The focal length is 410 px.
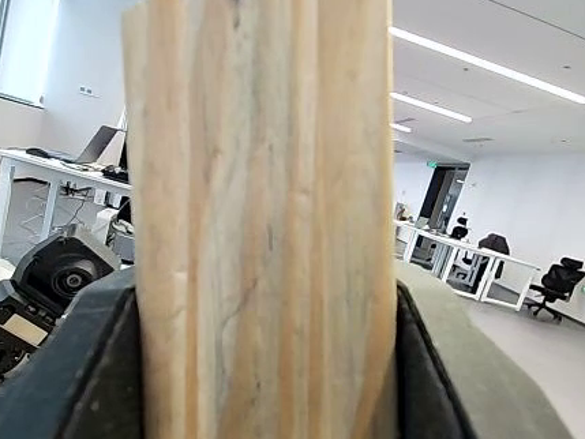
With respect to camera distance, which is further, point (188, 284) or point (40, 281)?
point (40, 281)

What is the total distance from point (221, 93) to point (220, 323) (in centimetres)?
3.9

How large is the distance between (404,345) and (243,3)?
0.207 feet

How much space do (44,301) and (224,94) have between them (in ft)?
0.62

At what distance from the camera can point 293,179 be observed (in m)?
0.07

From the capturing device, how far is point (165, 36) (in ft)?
0.24

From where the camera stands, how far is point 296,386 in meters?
0.07

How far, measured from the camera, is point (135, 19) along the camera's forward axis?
75mm

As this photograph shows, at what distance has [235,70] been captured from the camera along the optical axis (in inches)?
2.81

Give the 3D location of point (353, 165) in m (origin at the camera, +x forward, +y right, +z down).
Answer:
(0.071, 0.010, -0.009)

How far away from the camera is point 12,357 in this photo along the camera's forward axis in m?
0.19

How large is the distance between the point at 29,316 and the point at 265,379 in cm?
17.7

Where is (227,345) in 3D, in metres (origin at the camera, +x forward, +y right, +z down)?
(0.068, -0.011, 0.021)

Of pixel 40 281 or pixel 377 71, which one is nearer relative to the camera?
pixel 377 71

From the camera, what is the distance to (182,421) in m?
0.07

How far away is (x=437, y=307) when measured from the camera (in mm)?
71

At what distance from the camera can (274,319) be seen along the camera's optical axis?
6.8cm

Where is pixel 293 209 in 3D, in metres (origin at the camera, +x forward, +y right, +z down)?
(0.069, 0.000, -0.002)

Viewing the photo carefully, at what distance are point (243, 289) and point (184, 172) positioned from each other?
0.02 meters

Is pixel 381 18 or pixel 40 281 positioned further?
pixel 40 281
